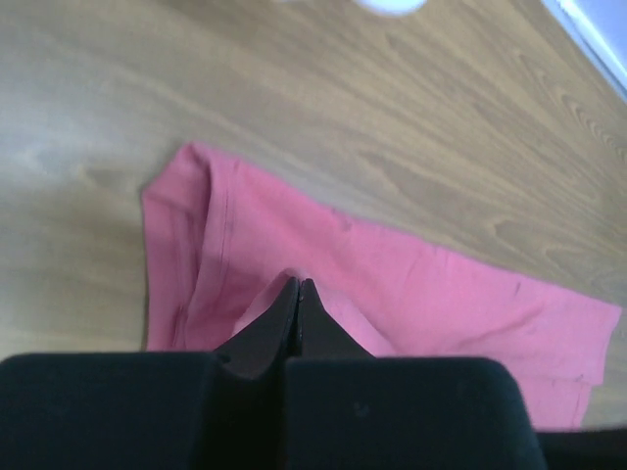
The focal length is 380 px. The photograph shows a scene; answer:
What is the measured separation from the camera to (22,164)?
190 millimetres

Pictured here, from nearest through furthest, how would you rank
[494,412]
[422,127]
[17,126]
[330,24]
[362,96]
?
1. [494,412]
2. [17,126]
3. [330,24]
4. [362,96]
5. [422,127]

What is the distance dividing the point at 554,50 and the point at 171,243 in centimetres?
44.2

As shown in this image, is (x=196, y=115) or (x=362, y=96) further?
(x=362, y=96)

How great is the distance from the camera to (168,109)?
0.22m

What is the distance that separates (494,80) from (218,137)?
281 millimetres

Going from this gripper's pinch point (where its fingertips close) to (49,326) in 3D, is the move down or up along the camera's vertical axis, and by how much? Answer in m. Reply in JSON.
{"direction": "down", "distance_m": 0.030}

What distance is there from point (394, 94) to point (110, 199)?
22.2cm

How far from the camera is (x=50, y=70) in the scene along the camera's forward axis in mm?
191

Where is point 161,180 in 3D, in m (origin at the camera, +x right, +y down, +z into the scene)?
(-0.090, -0.035, 0.222)

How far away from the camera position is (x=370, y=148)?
30.1 cm

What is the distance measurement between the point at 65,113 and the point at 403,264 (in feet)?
0.85

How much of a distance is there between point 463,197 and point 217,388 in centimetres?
36.2

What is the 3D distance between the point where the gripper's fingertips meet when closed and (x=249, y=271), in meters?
0.11

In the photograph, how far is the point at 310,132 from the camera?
0.27m

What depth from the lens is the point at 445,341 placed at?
37.3 centimetres

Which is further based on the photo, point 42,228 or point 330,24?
point 330,24

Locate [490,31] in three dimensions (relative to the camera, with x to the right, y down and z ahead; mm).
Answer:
(163, -196, 356)

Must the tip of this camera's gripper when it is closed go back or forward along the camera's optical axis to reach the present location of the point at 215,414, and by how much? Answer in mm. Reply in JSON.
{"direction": "back", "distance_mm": 109}

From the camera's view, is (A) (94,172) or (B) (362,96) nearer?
(A) (94,172)

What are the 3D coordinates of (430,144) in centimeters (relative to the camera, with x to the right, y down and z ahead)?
(10.0, -8.4, 33.4)

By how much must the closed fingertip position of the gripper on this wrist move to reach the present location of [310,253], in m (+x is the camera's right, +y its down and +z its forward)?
(0.001, -0.007, 0.127)

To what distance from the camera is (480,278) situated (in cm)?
39.1

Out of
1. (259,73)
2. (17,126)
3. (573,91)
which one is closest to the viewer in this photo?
(17,126)

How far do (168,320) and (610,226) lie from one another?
59.3 cm

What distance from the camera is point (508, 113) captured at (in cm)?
38.5

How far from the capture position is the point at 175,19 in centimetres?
21.8
